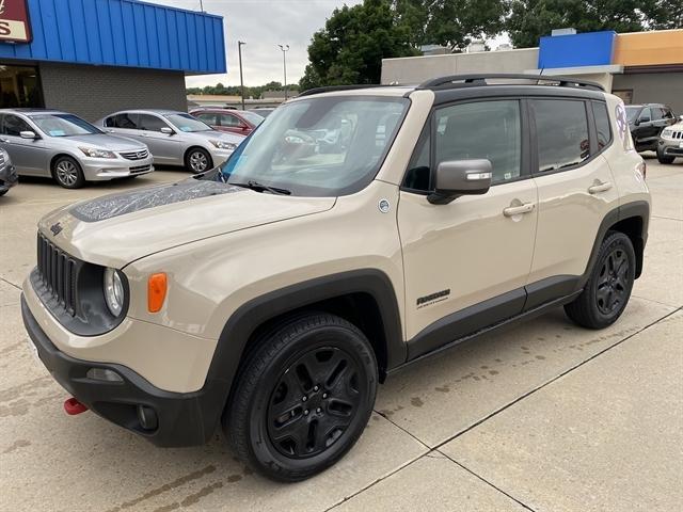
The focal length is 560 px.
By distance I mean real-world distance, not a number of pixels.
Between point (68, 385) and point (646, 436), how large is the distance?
2.80 m

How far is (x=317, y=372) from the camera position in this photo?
256cm

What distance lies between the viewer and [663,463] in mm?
2693

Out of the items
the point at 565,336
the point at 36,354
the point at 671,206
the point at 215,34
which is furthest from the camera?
the point at 215,34

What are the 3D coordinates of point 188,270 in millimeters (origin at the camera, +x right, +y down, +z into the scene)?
(-587, 55, 2143)

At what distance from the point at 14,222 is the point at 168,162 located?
5.66 meters

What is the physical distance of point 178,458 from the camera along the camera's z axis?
279 centimetres

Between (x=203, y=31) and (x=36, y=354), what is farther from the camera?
(x=203, y=31)

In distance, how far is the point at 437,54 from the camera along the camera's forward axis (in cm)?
3372

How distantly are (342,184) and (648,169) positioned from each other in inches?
600

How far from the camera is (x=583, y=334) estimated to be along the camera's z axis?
4.23 meters

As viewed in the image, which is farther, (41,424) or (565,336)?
(565,336)

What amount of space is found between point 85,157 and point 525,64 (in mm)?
24994

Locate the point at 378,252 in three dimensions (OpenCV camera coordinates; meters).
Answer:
(0.17, -0.02, 2.61)

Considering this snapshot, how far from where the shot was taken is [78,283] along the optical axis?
2.32 metres

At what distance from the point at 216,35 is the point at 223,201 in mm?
19081

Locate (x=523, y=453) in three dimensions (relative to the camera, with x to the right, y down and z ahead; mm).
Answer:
(907, 986, 2785)

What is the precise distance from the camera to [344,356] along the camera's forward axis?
2.61 meters

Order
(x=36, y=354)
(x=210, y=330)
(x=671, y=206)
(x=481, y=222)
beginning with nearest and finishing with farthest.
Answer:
(x=210, y=330), (x=36, y=354), (x=481, y=222), (x=671, y=206)

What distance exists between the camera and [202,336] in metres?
2.14

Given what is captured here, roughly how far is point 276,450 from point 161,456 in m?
0.71

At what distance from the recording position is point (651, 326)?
4344 millimetres

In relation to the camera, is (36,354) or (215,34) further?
(215,34)
